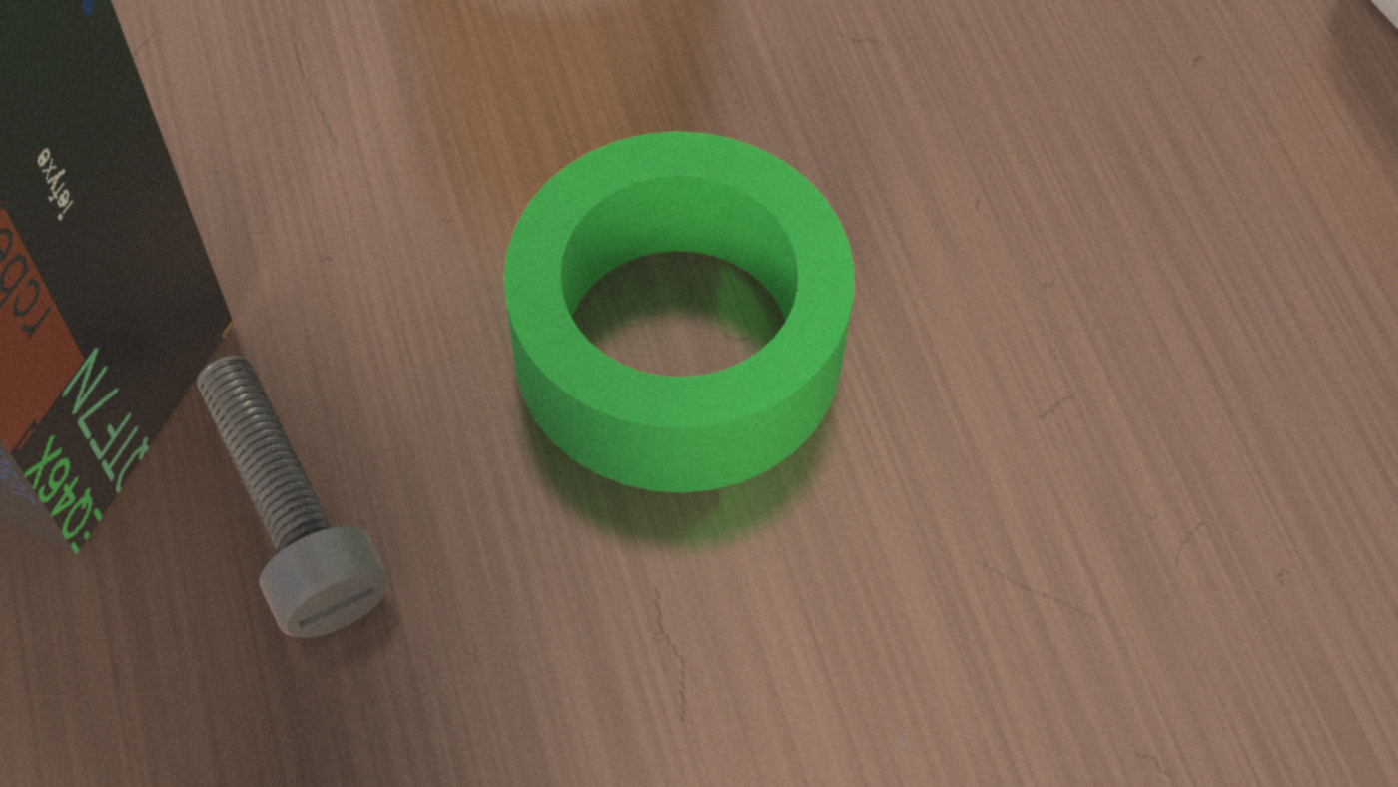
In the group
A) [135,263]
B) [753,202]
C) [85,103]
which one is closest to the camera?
[85,103]

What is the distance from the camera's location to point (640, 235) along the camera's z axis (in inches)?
10.96

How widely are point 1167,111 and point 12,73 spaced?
0.173m

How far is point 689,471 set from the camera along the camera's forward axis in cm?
25.9

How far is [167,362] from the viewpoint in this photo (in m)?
0.261

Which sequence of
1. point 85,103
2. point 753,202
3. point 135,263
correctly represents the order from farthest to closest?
point 753,202
point 135,263
point 85,103

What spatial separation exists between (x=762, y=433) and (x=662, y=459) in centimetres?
1.4

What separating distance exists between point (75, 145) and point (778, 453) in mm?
100

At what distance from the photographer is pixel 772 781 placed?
0.805 feet

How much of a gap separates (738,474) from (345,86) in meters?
0.090

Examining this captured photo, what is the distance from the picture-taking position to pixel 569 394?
0.250 m

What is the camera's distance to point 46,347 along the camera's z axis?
0.230 meters

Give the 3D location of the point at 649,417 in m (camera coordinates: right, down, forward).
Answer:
(-0.006, 0.003, 0.249)

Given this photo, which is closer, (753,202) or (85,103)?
(85,103)

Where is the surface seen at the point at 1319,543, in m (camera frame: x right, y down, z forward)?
(0.085, 0.020, 0.263)

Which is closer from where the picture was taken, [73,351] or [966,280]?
[73,351]

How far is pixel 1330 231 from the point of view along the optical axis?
0.943 ft

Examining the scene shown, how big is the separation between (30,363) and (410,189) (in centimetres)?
7.5

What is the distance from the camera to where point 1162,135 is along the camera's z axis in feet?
0.969

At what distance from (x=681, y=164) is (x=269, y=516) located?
0.074 meters

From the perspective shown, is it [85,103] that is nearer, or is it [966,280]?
[85,103]

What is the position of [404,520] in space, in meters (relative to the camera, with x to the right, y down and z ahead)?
(-0.040, 0.017, 0.262)

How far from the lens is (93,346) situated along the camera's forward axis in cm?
24.1
